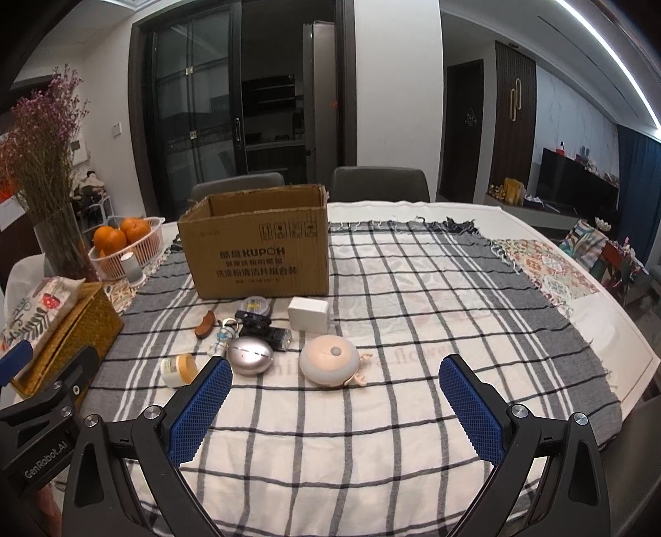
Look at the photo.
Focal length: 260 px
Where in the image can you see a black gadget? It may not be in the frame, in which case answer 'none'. (264,326)
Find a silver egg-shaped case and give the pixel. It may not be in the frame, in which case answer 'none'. (250,355)
